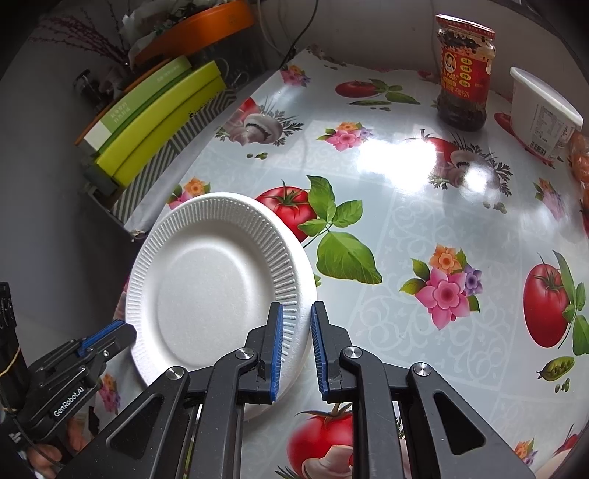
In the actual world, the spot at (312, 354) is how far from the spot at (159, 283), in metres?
0.145
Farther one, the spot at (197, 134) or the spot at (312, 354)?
spot at (197, 134)
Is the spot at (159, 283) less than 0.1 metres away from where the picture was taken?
No
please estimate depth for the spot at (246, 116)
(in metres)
0.248
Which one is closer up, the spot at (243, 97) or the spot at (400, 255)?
spot at (400, 255)
